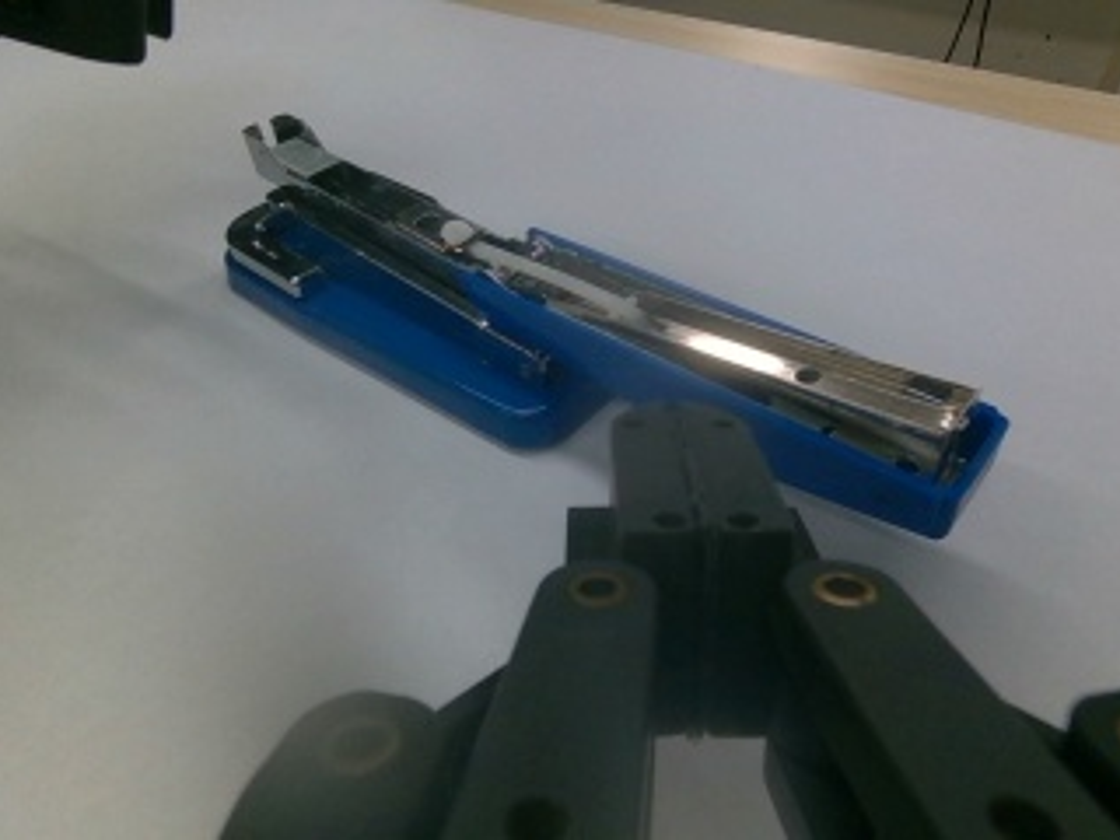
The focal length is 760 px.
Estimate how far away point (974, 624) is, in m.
0.137
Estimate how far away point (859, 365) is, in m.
0.131
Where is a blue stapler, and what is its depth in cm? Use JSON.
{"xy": [519, 330], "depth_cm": 17.0}
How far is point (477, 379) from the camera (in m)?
0.177
